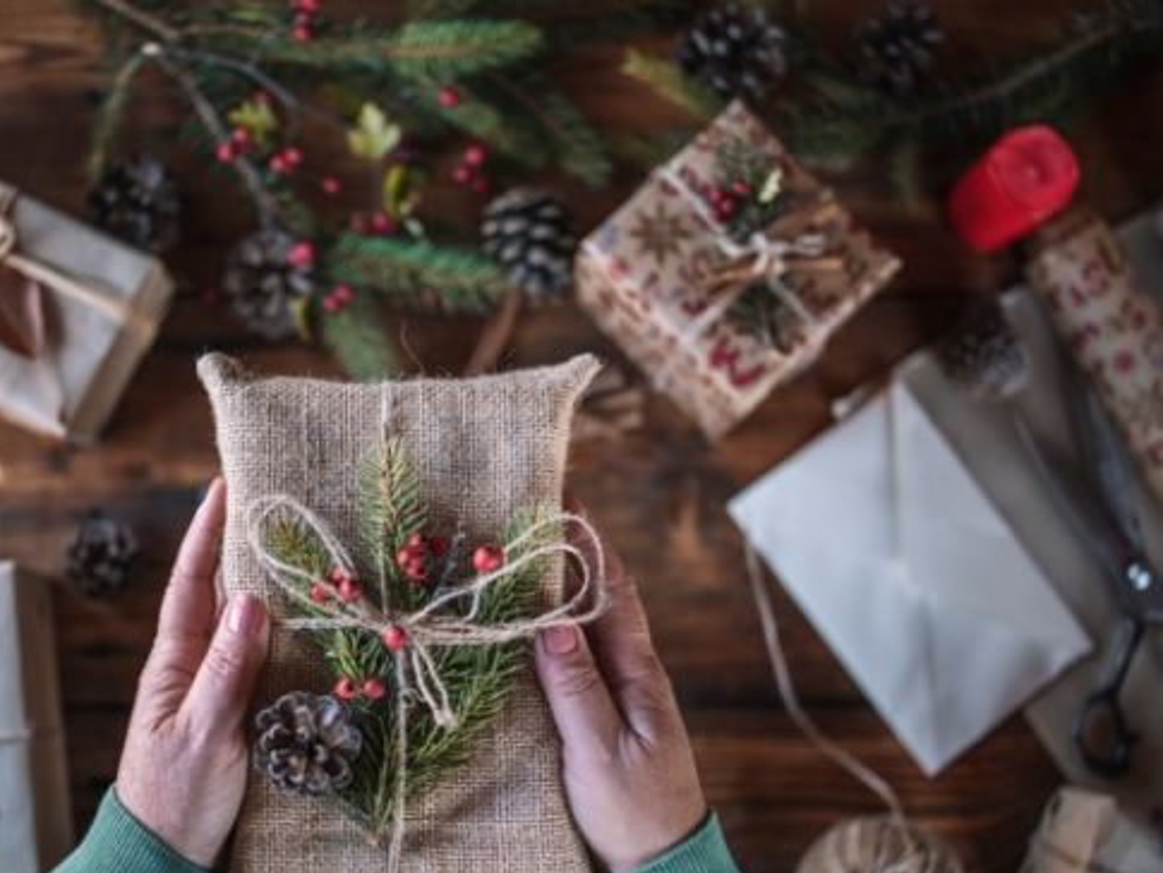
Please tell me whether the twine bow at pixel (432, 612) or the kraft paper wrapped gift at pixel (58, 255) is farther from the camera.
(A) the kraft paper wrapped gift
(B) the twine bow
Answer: A
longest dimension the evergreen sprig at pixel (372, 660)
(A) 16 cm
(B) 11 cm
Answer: A
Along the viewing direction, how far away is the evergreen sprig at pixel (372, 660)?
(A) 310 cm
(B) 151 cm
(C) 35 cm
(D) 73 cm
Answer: D
